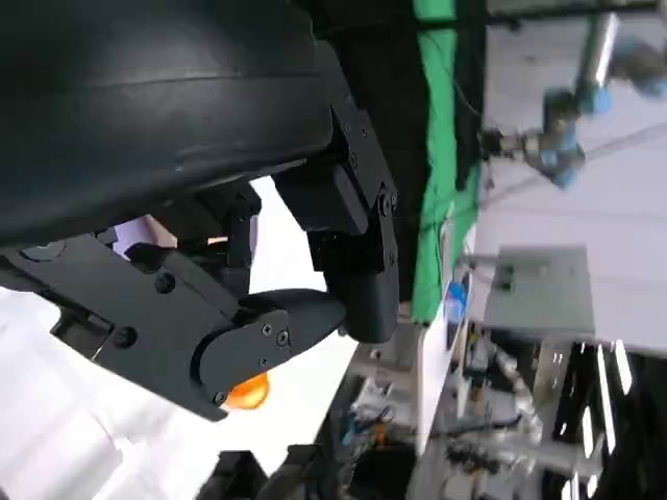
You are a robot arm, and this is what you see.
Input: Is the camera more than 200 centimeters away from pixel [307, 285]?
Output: no
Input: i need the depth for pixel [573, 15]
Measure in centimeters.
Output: 72.9
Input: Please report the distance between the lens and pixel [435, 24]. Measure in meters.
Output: 0.807
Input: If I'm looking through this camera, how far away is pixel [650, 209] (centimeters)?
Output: 181.4
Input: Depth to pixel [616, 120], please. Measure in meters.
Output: 1.727
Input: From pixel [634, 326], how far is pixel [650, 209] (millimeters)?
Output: 603
